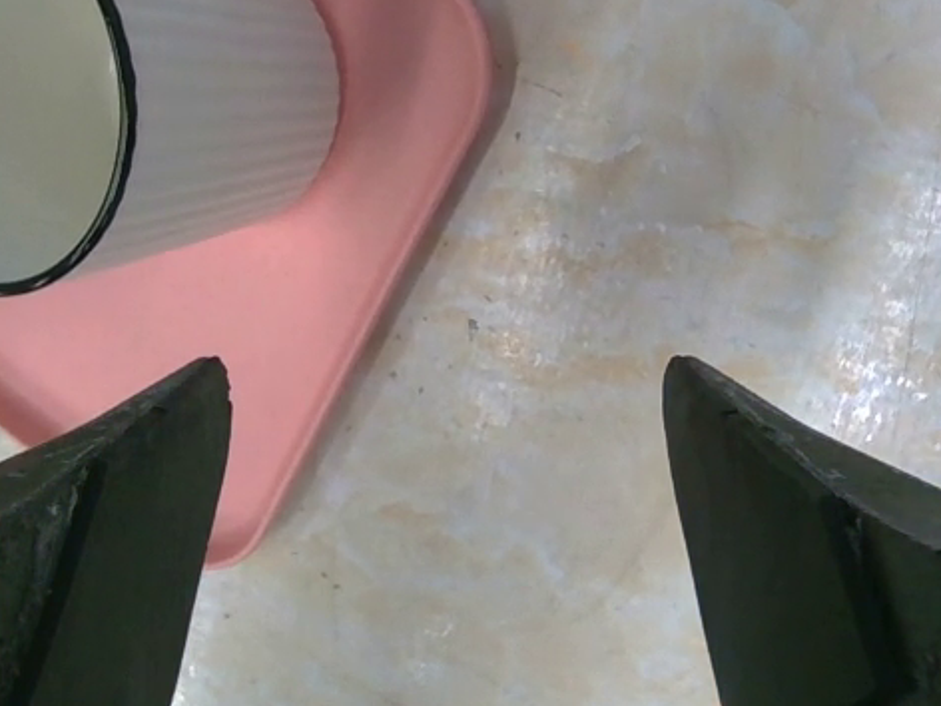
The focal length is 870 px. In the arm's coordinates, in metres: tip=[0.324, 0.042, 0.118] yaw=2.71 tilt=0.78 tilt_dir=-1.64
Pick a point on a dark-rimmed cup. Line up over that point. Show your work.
Dark-rimmed cup: at (122, 72)
Spot straight below the gripper: (573, 278)
Error right in the image: about -0.069 m
Error up in the image: about 0.053 m
Image right, in the arm's axes = (cos(yaw), sin(yaw)) = (cos(2.71), sin(2.71)) = (-0.908, 0.418)
Image up, in the arm's axes = (-sin(yaw), cos(yaw)) = (-0.418, -0.908)
Move = error right * image right + error up * image up = -0.069 * (-0.908, 0.418) + 0.053 * (-0.418, -0.908) = (0.040, -0.077) m
Goal = tip + move = (0.324, 0.042) + (0.040, -0.077) = (0.364, -0.035) m
Distance to move = sqrt(0.040^2 + (-0.077)^2) = 0.087 m
Lined up before moving (within 0.02 m)? 0.087 >= 0.02, so no
